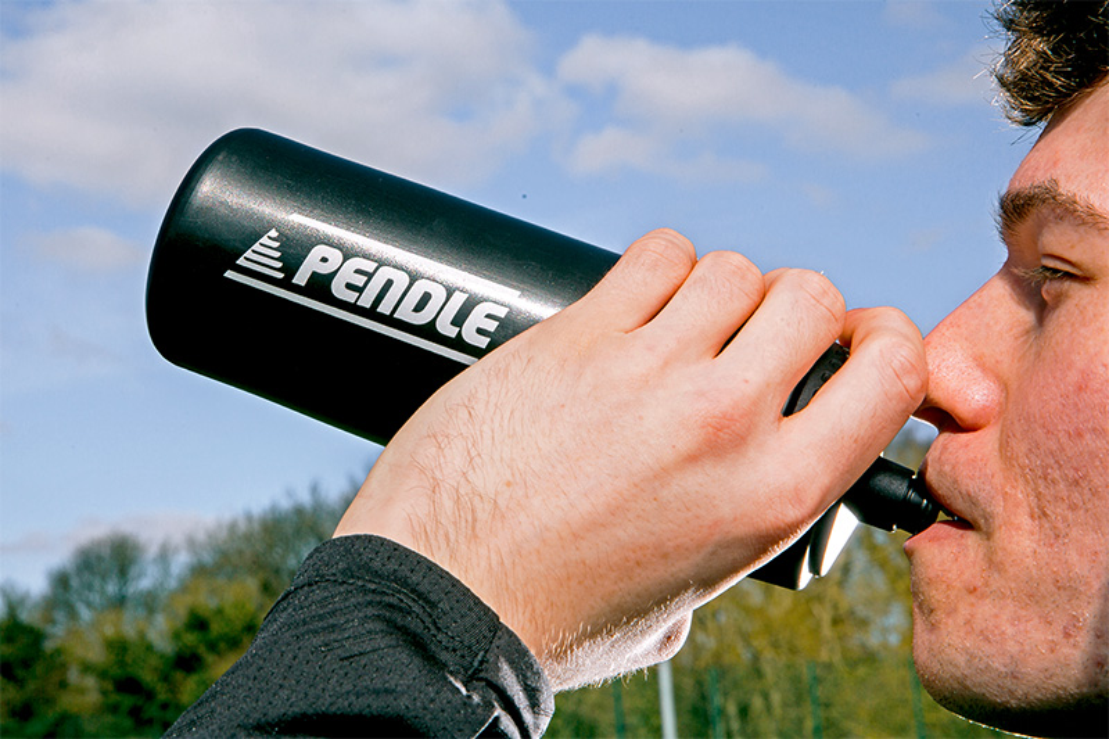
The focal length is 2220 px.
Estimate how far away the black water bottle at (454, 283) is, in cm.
62.5
